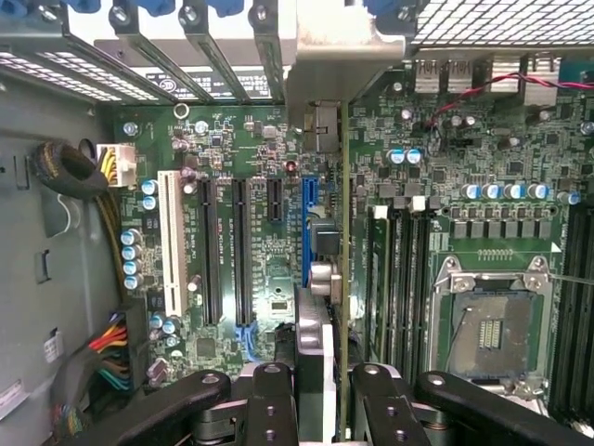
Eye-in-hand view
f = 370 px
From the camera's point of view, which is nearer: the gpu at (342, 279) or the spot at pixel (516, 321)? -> gpu at (342, 279)
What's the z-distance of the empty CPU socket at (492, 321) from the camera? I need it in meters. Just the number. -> 0.231
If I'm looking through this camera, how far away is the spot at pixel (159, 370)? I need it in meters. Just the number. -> 0.231
